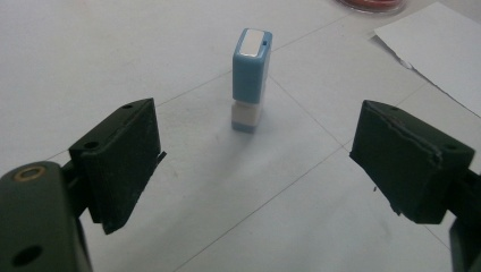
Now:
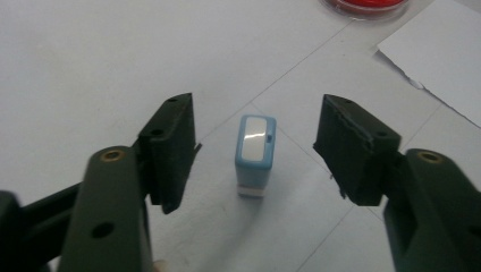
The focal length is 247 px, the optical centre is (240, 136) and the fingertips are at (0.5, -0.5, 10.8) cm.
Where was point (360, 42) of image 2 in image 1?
[359, 28]
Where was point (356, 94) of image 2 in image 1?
[350, 66]
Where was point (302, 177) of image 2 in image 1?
[295, 125]
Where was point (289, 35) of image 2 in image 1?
[296, 16]
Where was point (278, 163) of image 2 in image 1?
[272, 108]
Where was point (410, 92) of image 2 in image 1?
[399, 70]
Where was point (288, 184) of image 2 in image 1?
[280, 126]
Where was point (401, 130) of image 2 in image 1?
[388, 98]
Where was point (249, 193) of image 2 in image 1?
[241, 120]
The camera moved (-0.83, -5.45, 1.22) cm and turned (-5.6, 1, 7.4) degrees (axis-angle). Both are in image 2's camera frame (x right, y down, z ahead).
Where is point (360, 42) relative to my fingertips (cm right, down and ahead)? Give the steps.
Match in image 1: (359, 28)
Lens distortion: small
With the camera's turn undone = (359, 28) rotated by (5.6, -1, -7.4) degrees = (343, -16)
Disparity in y = -16 - 42 = -58 px
Pixels from centre = -16 - 136 = -152 px
Depth = (focal length × move down - pixels from centre × move ahead) / disparity = (247 × (-5.45) - (-152) × 1.22) / (-58) = (-1346.15 - (-185.44)) / (-58) = -1160.71 / (-58) = 20.0 cm
Right of the camera = (x - centre x) × depth / focal length = (360 - 240) × 20.0 / 247 = 9.7 cm
Down from the camera = (y - centre y) × depth / focal length = (42 - 136) × 20.0 / 247 = -7.6 cm
From the fingertips = (right, down, depth) - fingertips = (9.7, -7.6, 20.0) - (0.5, -0.5, 10.8) = (9.2, -7.1, 9.2) cm
Would the fingertips close on that exact spot? no
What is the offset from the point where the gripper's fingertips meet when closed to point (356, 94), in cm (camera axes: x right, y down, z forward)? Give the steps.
Match in image 1: (350, 66)
Lens distortion: small
With the camera's turn undone = (350, 66) rotated by (5.6, -1, -7.4) degrees = (337, 26)
Disparity in y = 26 - 94 = -68 px
Pixels from centre = 26 - 136 = -110 px
Depth = (focal length × move down - pixels from centre × move ahead) / disparity = (247 × (-5.45) - (-110) × 1.22) / (-68) = (-1346.15 - (-134.2)) / (-68) = -1211.95 / (-68) = 17.8 cm
Right of the camera = (x - centre x) × depth / focal length = (356 - 240) × 17.8 / 247 = 8.4 cm
Down from the camera = (y - centre y) × depth / focal length = (94 - 136) × 17.8 / 247 = -3.0 cm
From the fingertips = (right, down, depth) - fingertips = (8.4, -3.0, 17.8) - (0.5, -0.5, 10.8) = (7.9, -2.5, 7.0) cm
Would the fingertips close on that exact spot? no
